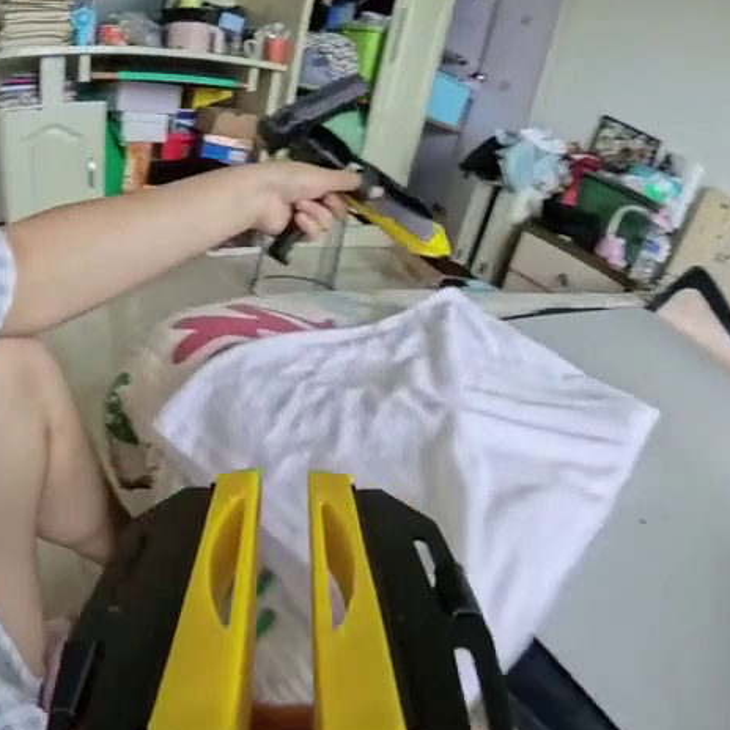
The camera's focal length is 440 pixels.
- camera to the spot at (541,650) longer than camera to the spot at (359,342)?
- no
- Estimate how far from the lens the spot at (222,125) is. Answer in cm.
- 194.9 centimetres
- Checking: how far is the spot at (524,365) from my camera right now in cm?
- 43.5 centimetres
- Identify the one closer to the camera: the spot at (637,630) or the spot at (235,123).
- the spot at (637,630)
